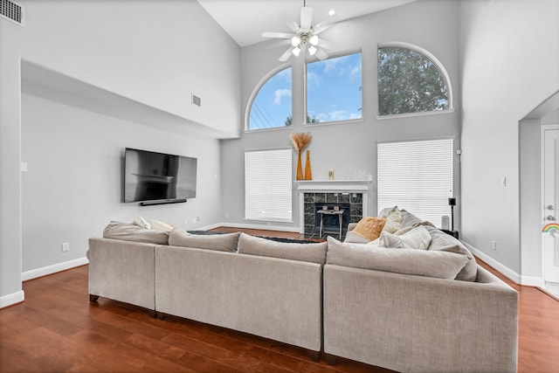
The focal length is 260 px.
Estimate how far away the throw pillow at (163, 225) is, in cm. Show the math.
Endpoints: (149, 223), (173, 227)
Real size ≈ 27.4 cm
Size in the image = √((173 - 149)² + (227 - 223)²) = 24 px
Depth = focal length × real size / size in the image = 260 × 27.4 / 24 = 296.8 cm
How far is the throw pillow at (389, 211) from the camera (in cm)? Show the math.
Endpoints: (378, 217), (396, 205)
Real size ≈ 33.9 cm
Size in the image = √((396 - 378)² + (217 - 205)²) = 22 px
Depth = focal length × real size / size in the image = 260 × 33.9 / 22 = 400.6 cm
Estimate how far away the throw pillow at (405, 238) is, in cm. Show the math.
Endpoints: (380, 235), (431, 238)
Real size ≈ 36.7 cm
Size in the image = √((431 - 380)² + (238 - 235)²) = 51 px
Depth = focal length × real size / size in the image = 260 × 36.7 / 51 = 187.1 cm
